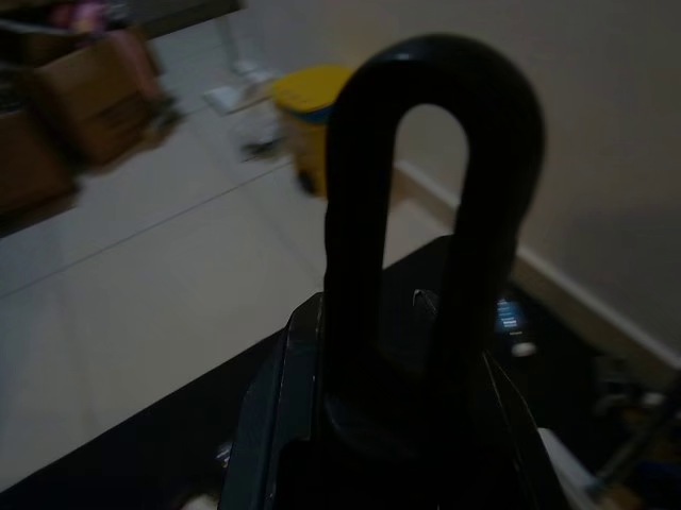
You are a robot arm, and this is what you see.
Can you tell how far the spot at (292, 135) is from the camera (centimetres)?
98.0
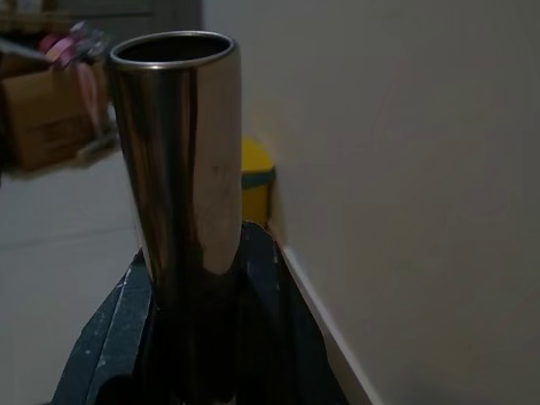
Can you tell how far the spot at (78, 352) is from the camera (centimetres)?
6.9
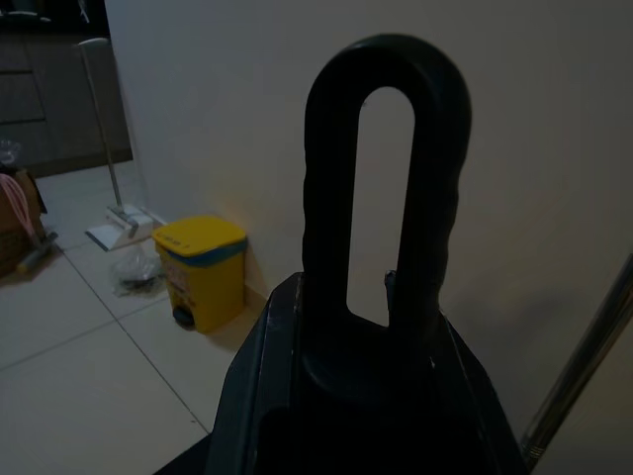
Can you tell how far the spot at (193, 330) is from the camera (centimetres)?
105.5
